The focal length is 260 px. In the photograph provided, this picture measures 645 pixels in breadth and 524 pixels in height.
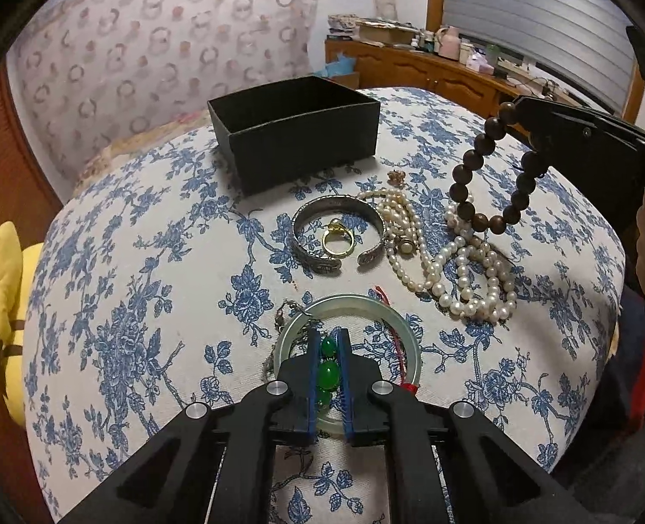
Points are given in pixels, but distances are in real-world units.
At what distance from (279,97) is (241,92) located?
1.82 inches

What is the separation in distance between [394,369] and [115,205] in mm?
301

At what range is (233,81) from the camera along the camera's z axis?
1.576 metres

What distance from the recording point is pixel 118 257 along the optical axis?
0.553ft

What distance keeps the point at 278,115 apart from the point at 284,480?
1.078ft

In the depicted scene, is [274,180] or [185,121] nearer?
[274,180]

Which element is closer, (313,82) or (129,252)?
(129,252)

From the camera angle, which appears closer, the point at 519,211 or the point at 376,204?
the point at 519,211

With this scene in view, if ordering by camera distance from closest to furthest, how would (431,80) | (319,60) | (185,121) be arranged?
(185,121) → (431,80) → (319,60)

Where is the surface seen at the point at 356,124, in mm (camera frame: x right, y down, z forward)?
(27, -114, 194)

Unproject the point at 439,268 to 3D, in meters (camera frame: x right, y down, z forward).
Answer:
(0.071, 0.003, 0.148)

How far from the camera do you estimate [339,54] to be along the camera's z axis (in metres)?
1.623

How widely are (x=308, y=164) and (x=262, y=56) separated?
205.4 cm

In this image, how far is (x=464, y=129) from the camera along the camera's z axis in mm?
292

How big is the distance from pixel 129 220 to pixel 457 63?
171.4cm

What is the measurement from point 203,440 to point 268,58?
225.5cm

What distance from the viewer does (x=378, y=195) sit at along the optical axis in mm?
197

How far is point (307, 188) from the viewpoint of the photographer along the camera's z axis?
0.204m

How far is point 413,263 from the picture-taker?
158mm

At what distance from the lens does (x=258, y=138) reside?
16.4cm

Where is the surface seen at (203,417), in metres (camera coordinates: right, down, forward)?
(-0.035, 0.045, 0.061)

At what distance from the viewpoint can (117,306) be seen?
0.142 meters

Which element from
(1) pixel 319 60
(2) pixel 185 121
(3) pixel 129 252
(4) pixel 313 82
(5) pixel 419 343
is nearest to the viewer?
(5) pixel 419 343
